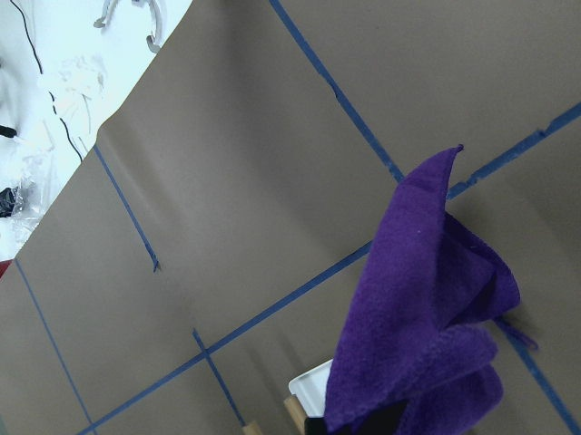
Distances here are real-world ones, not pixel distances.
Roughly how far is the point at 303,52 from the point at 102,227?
18.94 inches

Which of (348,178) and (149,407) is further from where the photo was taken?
(149,407)

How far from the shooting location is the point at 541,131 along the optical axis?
1.234ft

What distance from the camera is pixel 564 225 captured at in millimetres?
376

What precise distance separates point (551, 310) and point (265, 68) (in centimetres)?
40.8

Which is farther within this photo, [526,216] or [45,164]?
[45,164]

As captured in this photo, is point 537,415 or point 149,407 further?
point 149,407

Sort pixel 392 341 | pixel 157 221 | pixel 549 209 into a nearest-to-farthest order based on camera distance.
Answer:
pixel 392 341
pixel 549 209
pixel 157 221

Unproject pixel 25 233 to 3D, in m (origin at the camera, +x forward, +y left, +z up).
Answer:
(1.036, 0.657, -0.043)

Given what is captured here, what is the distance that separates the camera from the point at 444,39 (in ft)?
1.342

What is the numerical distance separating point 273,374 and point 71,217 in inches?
19.44

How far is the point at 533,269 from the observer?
39.4cm

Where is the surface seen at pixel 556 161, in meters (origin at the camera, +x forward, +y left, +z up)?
(0.373, -0.236, 0.049)

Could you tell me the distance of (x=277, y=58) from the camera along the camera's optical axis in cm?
51.1

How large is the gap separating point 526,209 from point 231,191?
0.354 meters

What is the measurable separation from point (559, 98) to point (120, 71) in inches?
29.05

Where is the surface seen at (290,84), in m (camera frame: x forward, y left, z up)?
(0.505, 0.001, 0.159)

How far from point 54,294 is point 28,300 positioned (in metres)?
0.113

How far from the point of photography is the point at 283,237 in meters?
0.541

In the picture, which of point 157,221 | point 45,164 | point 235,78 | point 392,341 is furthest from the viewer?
point 45,164

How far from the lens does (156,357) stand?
711 millimetres

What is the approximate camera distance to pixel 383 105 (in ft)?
1.473

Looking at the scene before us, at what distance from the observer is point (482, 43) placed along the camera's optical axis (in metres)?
0.392
